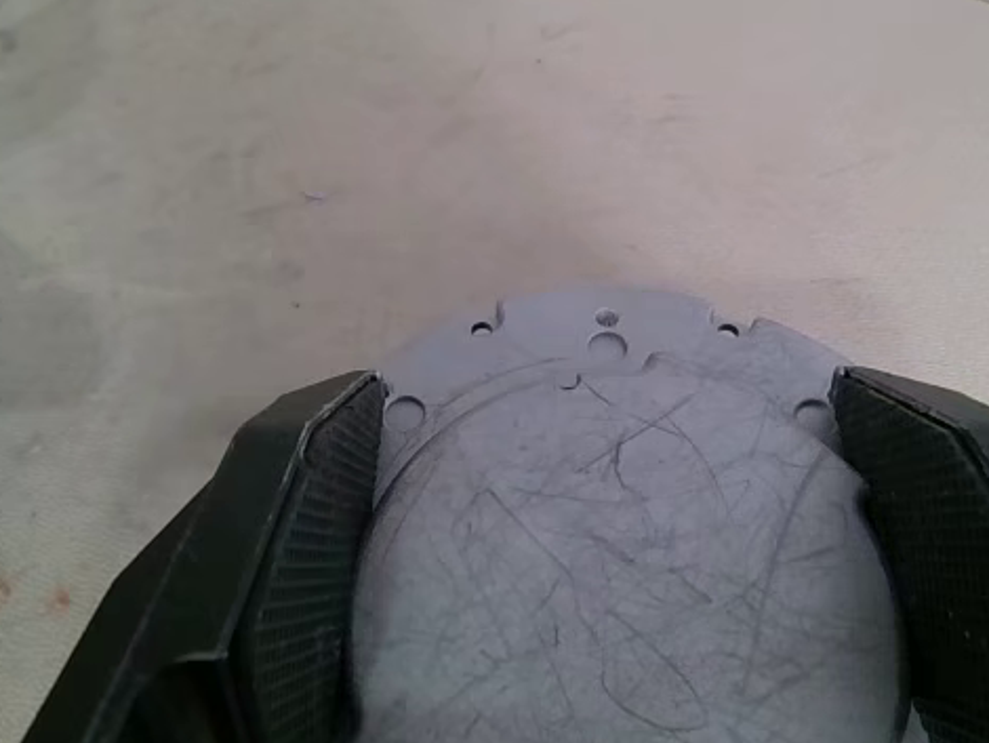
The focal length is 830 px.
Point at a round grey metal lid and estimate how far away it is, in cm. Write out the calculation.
Position in the image: (628, 615)
Edge pixels: (365, 559), (878, 559)
Size in pixels = 878 − 365 = 513 px
Physical size ≈ 5.1 cm
Distance from the camera = focal length × physical size / size in pixels = 830 × 5.1 / 513 = 8.3 cm
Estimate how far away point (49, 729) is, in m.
0.056
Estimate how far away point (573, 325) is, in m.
0.104
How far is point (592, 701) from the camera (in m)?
0.073
